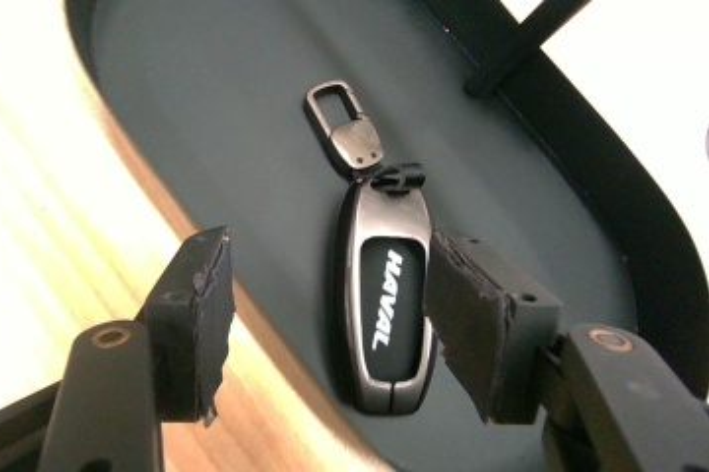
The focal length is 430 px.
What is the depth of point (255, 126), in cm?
18.2
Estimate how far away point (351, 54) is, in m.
0.195
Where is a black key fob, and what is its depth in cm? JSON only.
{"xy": [385, 227], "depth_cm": 16.4}
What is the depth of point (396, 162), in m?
0.187
